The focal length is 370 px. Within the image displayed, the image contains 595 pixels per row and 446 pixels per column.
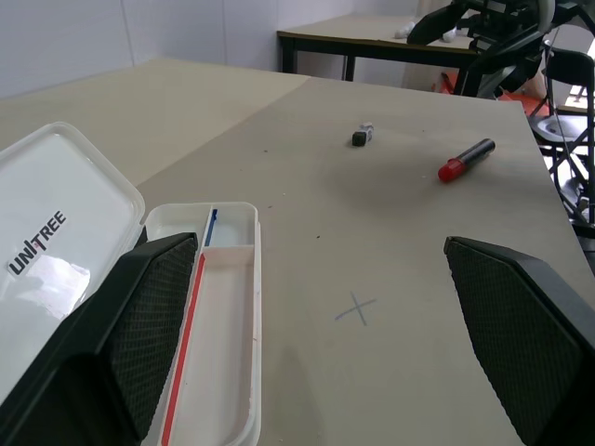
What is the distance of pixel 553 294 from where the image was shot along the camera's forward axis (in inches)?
2.60

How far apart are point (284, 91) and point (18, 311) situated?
528 mm

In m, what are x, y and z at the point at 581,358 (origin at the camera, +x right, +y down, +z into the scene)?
(0.045, 0.021, 0.057)

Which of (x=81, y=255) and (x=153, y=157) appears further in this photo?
(x=153, y=157)

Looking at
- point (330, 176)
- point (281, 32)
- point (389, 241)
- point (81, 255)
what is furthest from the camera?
point (281, 32)

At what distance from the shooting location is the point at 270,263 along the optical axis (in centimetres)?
25.4

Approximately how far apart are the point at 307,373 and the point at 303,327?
29mm

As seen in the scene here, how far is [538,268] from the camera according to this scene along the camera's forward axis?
73 mm

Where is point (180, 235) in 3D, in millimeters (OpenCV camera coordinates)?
(-30, 3, 98)

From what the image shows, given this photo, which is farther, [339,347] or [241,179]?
[241,179]

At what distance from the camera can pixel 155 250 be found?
80mm

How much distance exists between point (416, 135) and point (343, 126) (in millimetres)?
94

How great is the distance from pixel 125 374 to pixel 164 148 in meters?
0.375

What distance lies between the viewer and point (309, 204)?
321mm

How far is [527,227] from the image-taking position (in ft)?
1.020

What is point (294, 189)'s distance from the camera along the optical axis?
34.2 cm

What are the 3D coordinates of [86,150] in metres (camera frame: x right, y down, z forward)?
(-0.134, -0.047, 0.234)

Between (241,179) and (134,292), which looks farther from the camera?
(241,179)

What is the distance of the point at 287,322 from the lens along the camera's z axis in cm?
21.4

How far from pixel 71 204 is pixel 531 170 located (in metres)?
0.437

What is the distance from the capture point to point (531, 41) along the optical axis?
0.306 meters

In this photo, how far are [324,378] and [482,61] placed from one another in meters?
0.294

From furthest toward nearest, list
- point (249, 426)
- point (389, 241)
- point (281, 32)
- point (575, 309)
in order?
point (281, 32)
point (389, 241)
point (249, 426)
point (575, 309)
